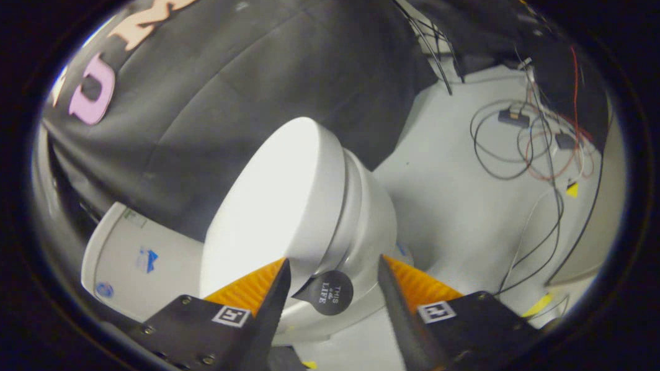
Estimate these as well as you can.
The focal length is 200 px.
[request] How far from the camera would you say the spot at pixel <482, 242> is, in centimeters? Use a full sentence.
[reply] The spot at pixel <482, 242> lies at roughly 36.9 cm from the camera.
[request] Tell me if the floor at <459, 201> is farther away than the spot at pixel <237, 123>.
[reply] no
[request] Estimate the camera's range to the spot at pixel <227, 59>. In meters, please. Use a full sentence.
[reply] The camera is separated from the spot at pixel <227, 59> by 0.437 m.
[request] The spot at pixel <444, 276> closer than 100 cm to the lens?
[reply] yes
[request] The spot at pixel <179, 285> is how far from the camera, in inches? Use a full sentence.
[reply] Measured from the camera, the spot at pixel <179, 285> is 11.7 in away.
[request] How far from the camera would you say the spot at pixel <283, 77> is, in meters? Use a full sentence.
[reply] The spot at pixel <283, 77> lies at roughly 0.526 m from the camera.
